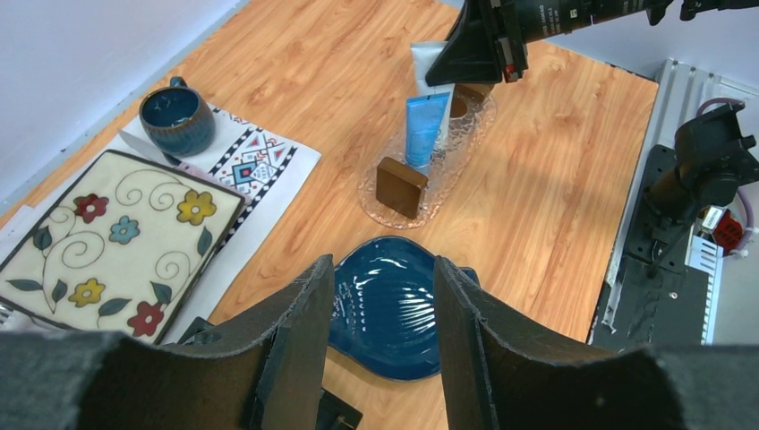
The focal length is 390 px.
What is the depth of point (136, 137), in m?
0.538
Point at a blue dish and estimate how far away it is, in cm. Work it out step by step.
Location: (383, 333)
Edges: (378, 237), (386, 377)
Size in the image = √((386 - 378)² + (377 - 237)²) = 140 px
Actual size ≈ 15.5 cm
Distance from the camera = focal length · actual size / size in the image = 390 · 15.5 / 140 = 43.2 cm
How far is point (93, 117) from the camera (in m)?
0.567
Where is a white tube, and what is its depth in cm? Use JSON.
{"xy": [425, 49], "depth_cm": 38.1}
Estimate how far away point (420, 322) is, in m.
0.427
